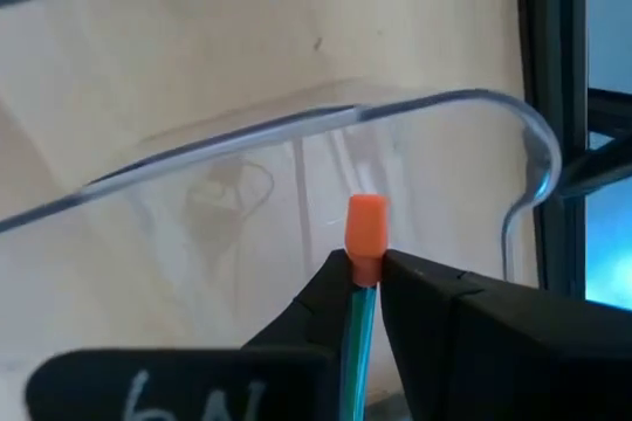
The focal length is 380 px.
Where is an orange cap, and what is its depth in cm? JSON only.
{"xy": [368, 205], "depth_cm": 9.5}
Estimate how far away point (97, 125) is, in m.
0.179
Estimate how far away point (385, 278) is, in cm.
9.4
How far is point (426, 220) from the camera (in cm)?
23.4
